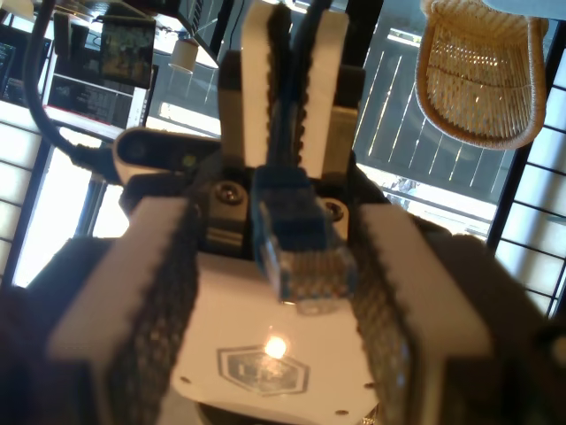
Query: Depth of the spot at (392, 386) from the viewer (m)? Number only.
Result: 0.07
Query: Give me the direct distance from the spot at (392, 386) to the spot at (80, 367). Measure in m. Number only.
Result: 0.04
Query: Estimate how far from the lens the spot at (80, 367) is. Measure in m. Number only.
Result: 0.07
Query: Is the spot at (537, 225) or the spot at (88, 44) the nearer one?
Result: spot at (88, 44)
